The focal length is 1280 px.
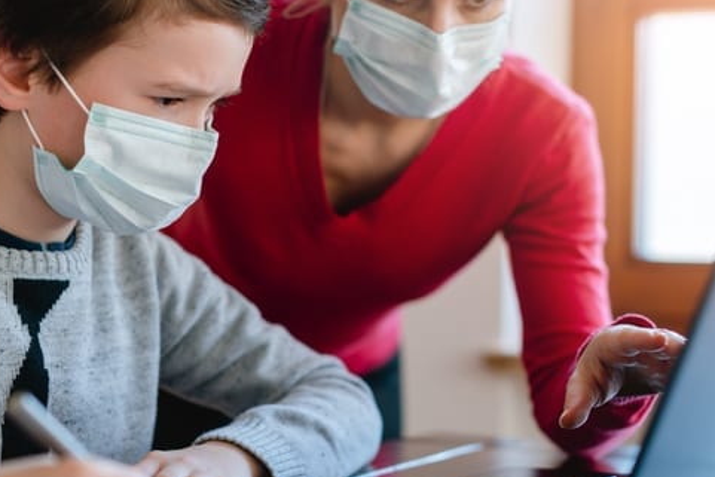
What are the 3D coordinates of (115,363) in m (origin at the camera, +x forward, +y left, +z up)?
(1.11, 0.21, -0.11)

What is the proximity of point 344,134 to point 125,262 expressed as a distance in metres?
0.37

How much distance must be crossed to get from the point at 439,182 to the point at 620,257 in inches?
35.0

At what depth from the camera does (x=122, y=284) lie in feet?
3.74

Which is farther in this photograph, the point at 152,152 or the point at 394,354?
the point at 394,354

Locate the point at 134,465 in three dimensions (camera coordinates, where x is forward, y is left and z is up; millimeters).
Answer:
(1029, 179, -183)

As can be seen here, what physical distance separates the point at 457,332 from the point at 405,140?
789mm

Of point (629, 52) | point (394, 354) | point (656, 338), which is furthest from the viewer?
point (629, 52)

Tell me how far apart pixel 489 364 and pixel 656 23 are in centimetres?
67

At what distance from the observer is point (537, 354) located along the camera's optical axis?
1.33 metres

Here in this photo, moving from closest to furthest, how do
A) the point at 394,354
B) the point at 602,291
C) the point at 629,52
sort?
the point at 602,291, the point at 394,354, the point at 629,52

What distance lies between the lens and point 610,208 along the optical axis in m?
2.24

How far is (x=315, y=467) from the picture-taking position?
3.37ft

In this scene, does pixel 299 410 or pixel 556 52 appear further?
pixel 556 52

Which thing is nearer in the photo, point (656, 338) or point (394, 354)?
point (656, 338)

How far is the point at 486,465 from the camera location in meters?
1.11

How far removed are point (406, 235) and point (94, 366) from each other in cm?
45

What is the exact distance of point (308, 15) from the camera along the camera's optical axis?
143 centimetres

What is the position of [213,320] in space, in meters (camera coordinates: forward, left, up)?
(1.19, 0.13, -0.08)

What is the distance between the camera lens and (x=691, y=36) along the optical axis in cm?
222

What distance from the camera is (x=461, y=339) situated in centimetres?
219

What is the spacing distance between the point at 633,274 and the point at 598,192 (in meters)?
0.84

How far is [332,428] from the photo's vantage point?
107 cm
